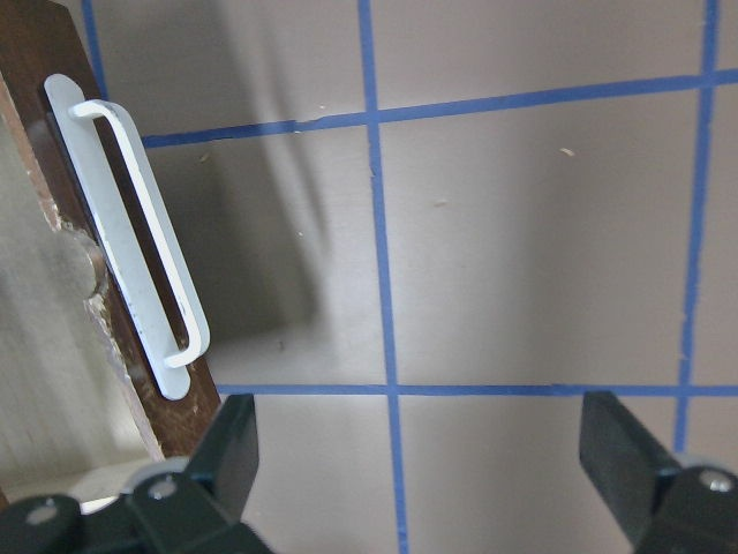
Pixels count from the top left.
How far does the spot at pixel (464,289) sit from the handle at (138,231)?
Around 24.1 centimetres

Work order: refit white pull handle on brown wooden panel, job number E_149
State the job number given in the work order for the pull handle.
The job number is E_149.

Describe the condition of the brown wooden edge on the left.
The wooden edge is chipped and broken along one side.

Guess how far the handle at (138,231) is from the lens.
Around 32.5 centimetres

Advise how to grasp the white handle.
Grip the middle of the raised bar

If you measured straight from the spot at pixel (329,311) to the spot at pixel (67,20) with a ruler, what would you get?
Around 27.4 centimetres

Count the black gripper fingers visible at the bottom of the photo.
Two gripper fingers

